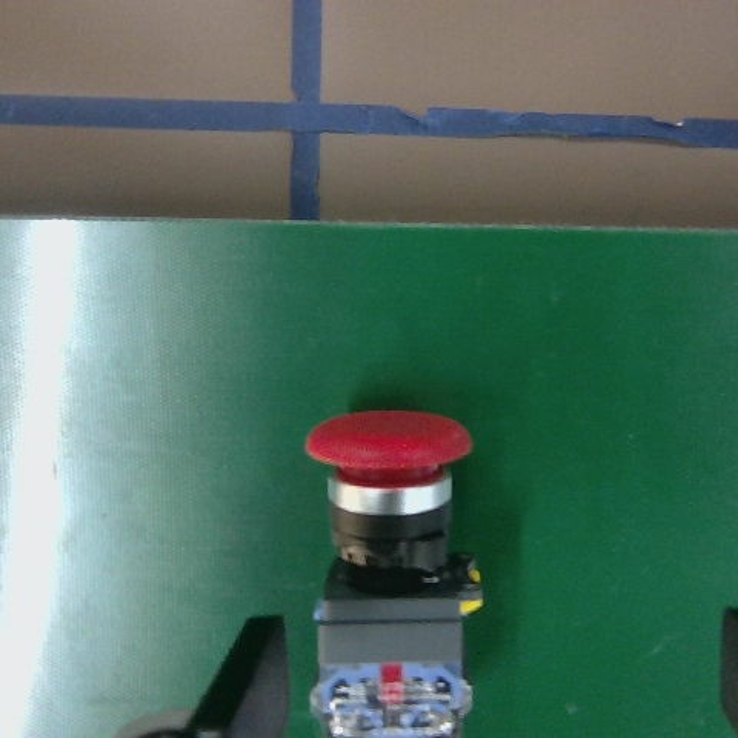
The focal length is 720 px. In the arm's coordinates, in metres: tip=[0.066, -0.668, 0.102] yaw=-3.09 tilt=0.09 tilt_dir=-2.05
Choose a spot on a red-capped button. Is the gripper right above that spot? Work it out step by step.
Red-capped button: at (378, 446)
Spot straight below the gripper: (484, 578)
Gap right in the image ≈ -0.027 m
Gap up in the image ≈ 0.039 m
Image right, in the arm's axes = (cos(yaw), sin(yaw)) = (cos(-3.09), sin(-3.09)) = (-0.999, -0.052)
Image up, in the arm's axes = (-sin(yaw), cos(yaw)) = (0.052, -0.999)
Move = gap right × image right + gap up × image up = -0.027 × (-0.999, -0.052) + 0.039 × (0.052, -0.999) = (0.029, -0.038) m
Goal = tip + move = (0.066, -0.668) + (0.029, -0.038) = (0.095, -0.706) m
Distance to move = √(0.029² + (-0.038)²) = 0.048 m
Lined up (within 0.02 m)? 0.048 ≥ 0.02, so no
